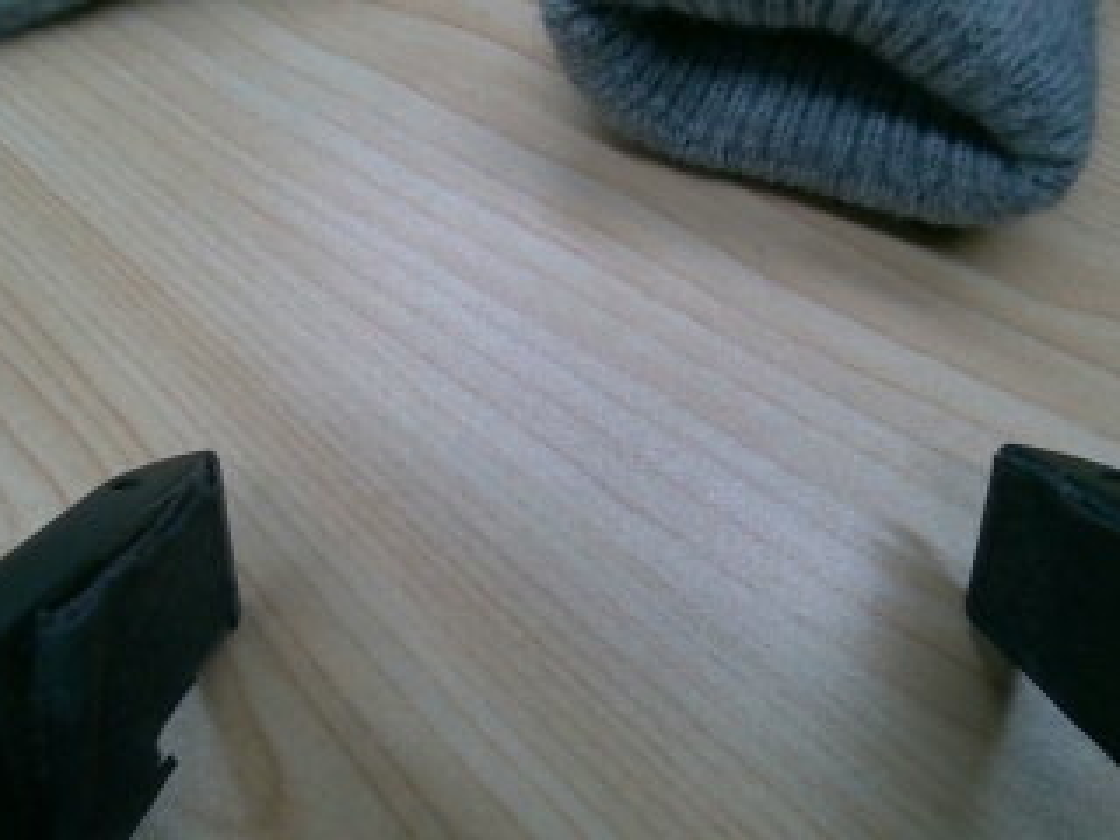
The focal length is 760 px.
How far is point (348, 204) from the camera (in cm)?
12.7
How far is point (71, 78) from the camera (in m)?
0.14
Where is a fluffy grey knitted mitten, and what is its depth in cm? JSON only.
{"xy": [904, 106], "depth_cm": 11.2}
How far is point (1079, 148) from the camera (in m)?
0.10
